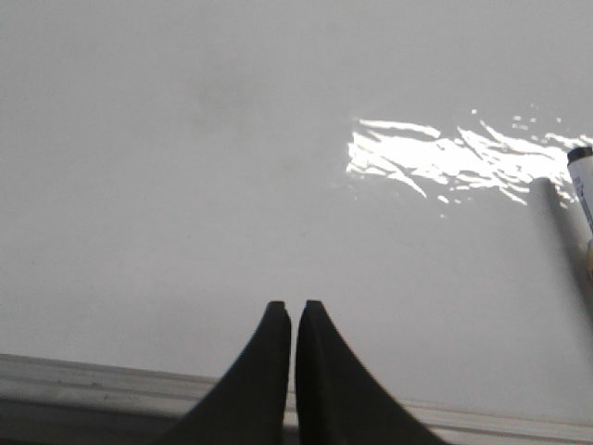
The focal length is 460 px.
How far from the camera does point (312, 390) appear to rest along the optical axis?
0.267ft

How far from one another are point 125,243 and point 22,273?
5.2 centimetres

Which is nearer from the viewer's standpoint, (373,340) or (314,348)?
(314,348)

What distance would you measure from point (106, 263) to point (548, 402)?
0.747 feet

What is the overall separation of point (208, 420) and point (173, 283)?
6.91 inches

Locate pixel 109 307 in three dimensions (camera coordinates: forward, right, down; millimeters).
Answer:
(230, -93, 52)

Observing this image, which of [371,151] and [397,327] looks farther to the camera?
[371,151]

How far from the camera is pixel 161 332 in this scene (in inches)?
8.93

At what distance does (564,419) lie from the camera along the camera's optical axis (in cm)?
21.7

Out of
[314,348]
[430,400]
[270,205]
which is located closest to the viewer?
[314,348]

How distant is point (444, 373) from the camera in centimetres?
22.3

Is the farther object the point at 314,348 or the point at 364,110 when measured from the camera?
the point at 364,110

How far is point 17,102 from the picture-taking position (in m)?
0.261

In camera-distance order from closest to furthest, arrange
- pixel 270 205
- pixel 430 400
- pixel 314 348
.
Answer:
pixel 314 348 → pixel 430 400 → pixel 270 205

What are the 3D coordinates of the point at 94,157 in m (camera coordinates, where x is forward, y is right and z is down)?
(0.253, -0.111, -0.026)

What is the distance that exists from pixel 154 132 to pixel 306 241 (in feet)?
0.347

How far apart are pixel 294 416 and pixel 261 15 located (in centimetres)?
22.7

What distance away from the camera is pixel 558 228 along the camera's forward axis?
0.247 meters

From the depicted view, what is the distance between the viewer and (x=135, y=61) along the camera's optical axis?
271 mm

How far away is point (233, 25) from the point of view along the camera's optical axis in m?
0.281

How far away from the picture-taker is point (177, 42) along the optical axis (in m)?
0.276

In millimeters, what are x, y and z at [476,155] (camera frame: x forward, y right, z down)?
(263, 103, -28)
